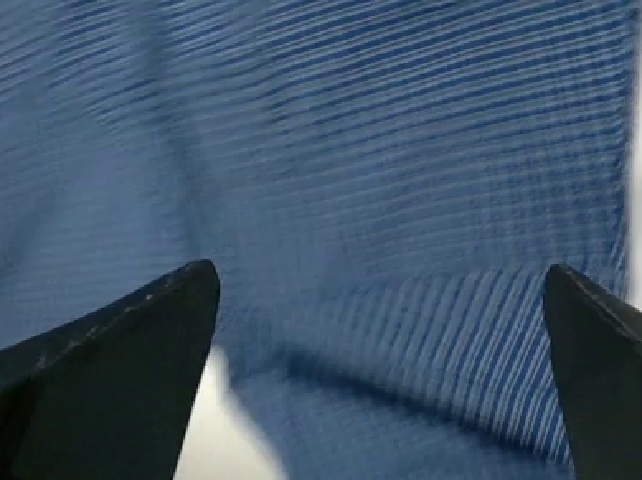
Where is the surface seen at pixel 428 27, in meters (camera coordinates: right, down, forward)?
(0.053, -0.105, 0.310)

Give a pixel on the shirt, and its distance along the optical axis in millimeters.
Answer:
(355,136), 348 millimeters

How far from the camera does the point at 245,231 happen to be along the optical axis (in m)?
0.399

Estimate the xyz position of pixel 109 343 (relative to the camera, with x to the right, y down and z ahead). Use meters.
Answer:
(-0.032, 0.015, 0.103)

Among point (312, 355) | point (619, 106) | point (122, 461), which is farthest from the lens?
point (312, 355)

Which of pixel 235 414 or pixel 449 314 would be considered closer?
pixel 449 314

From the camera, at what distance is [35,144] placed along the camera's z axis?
0.470m

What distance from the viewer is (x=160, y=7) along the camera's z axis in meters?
0.386

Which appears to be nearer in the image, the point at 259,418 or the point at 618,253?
the point at 618,253

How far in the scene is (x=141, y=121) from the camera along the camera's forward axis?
416 mm

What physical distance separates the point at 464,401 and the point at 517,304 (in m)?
0.062

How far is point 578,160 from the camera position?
0.292 meters

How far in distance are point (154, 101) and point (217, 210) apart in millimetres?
77

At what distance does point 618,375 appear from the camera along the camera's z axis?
97 millimetres

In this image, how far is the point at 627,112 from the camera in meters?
0.278

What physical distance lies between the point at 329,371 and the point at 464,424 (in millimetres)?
85

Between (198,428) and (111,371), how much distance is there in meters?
0.368

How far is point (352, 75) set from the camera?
13.32 inches
